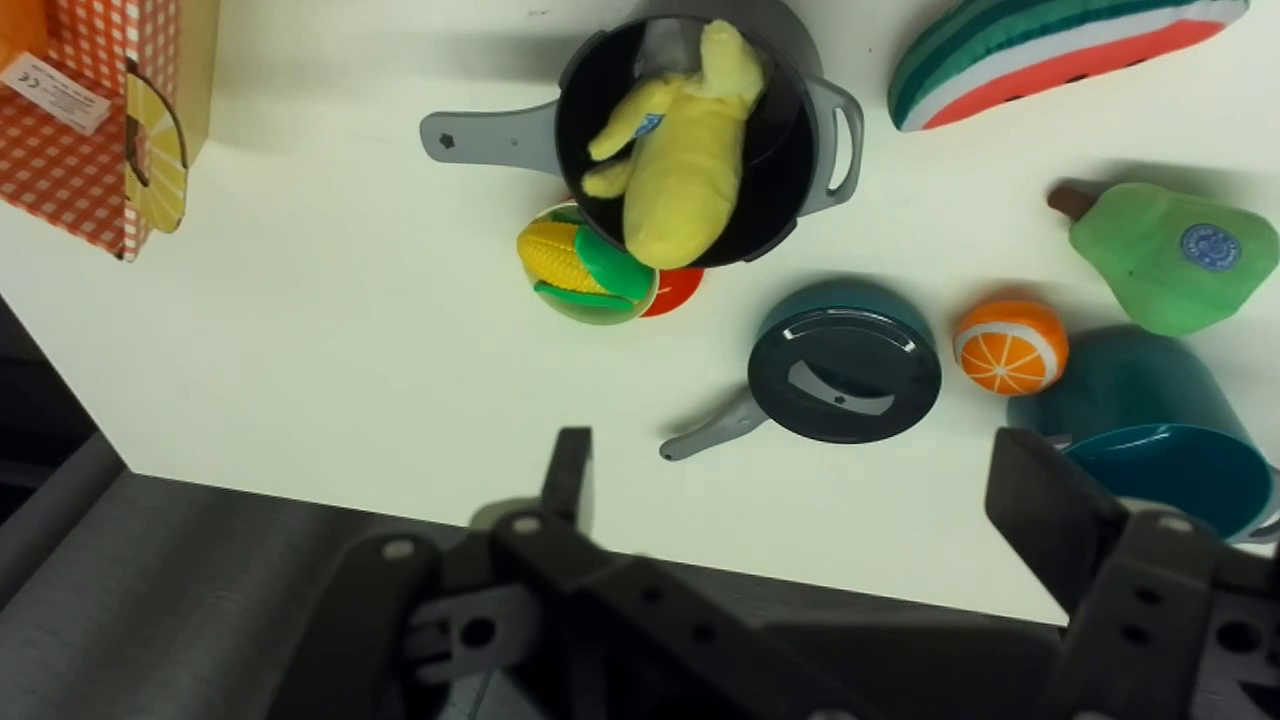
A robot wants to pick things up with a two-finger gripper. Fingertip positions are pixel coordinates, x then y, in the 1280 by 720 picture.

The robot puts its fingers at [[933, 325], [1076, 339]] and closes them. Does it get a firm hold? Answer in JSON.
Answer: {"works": false, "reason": "blocked"}

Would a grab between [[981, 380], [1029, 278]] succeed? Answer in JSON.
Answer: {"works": true}

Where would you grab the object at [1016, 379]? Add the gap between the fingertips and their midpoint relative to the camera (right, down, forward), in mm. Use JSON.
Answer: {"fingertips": [[963, 381], [1044, 271]], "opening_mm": 86, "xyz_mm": [203, -18, 417]}

